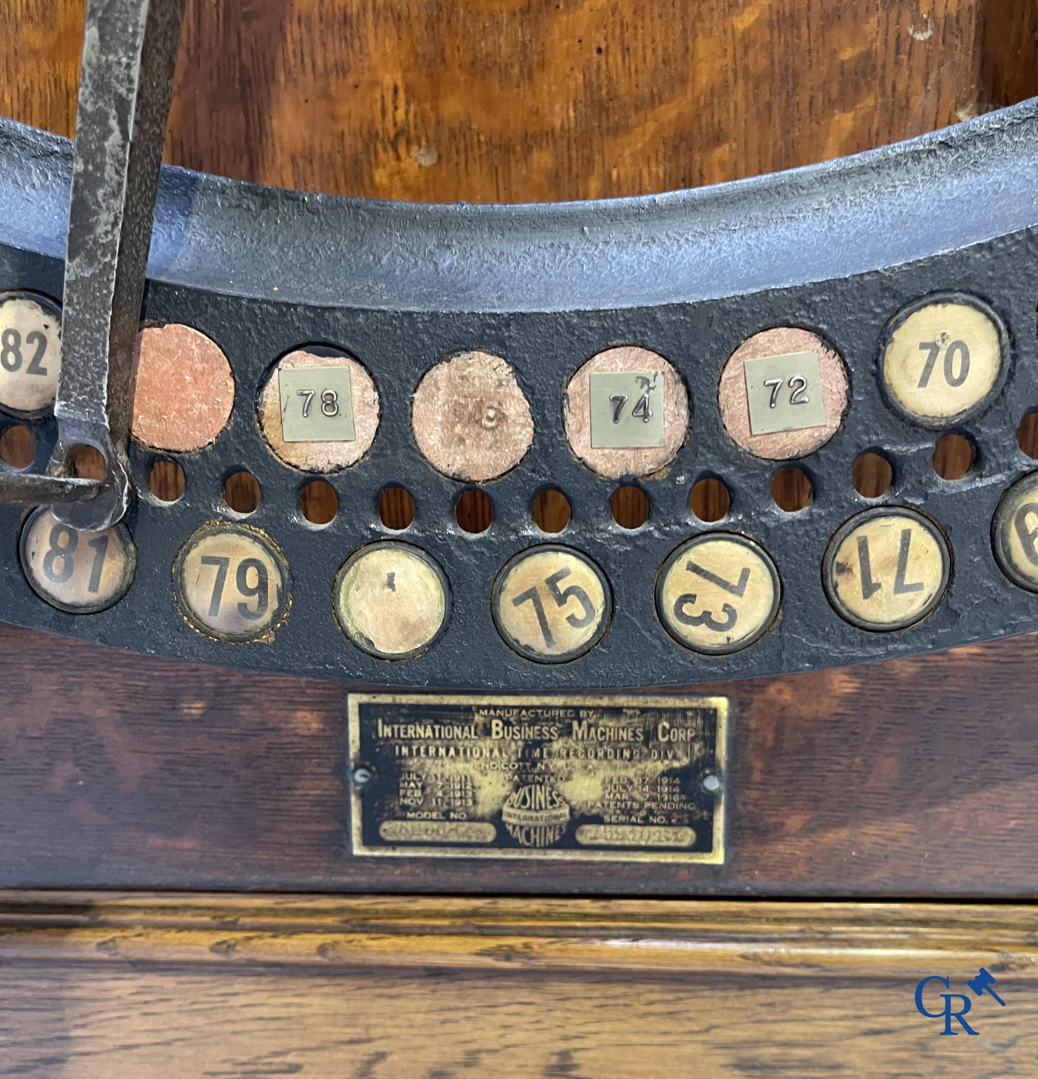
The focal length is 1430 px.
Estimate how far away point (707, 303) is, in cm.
28.2
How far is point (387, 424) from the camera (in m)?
0.29
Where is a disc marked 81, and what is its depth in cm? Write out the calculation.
Position in the image: (77, 563)
Opposite edges: (20, 544), (132, 582)
Apparent size = sqrt((132 - 20)^2 + (582 - 544)^2) = 118 px
True size: about 2.5 cm
Depth = focal length * true size / apparent size = 1430 * 2.5 / 118 = 30.3 cm
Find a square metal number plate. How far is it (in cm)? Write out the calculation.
Position in the image: (315, 405)
Opposite edges: (295, 367), (336, 441)
Apparent size = sqrt((336 - 295)^2 + (441 - 367)^2) = 85 px
True size: about 1.7 cm
Depth = focal length * true size / apparent size = 1430 * 1.7 / 85 = 28.6 cm
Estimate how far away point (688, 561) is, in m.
0.29
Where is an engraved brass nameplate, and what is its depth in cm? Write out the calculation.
Position in the image: (539, 775)
Opposite edges: (351, 772), (724, 778)
Apparent size = sqrt((724 - 351)^2 + (778 - 772)^2) = 373 px
True size: about 8.7 cm
Depth = focal length * true size / apparent size = 1430 * 8.7 / 373 = 33.4 cm
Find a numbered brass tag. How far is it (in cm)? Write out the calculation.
Position in the image: (886, 568)
Opposite edges: (831, 602), (941, 534)
Apparent size = sqrt((941 - 831)^2 + (602 - 534)^2) = 129 px
True size: about 2.6 cm
Depth = focal length * true size / apparent size = 1430 * 2.6 / 129 = 28.8 cm
